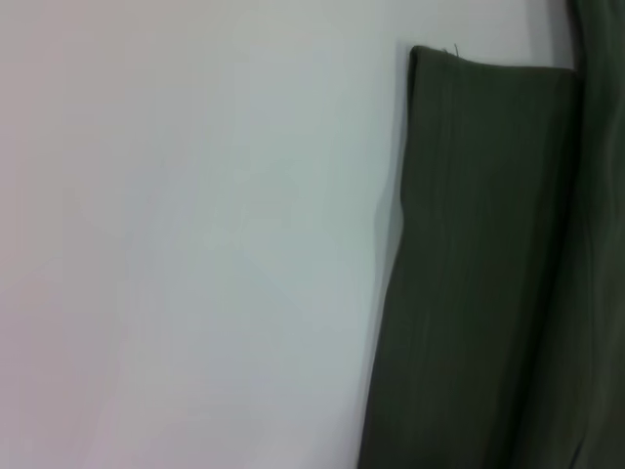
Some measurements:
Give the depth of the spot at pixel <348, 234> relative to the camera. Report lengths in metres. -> The camera is 0.206 m from the spot at pixel <348, 234>.
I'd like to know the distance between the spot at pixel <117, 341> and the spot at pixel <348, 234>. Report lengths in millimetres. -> Approximately 83 mm.
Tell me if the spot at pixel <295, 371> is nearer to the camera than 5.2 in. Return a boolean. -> False
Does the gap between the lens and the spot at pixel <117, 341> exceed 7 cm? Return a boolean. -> True
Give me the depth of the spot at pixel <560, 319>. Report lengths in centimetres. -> Approximately 22.8 cm.
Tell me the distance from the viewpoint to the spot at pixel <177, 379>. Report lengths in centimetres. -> The depth is 17.4 cm.
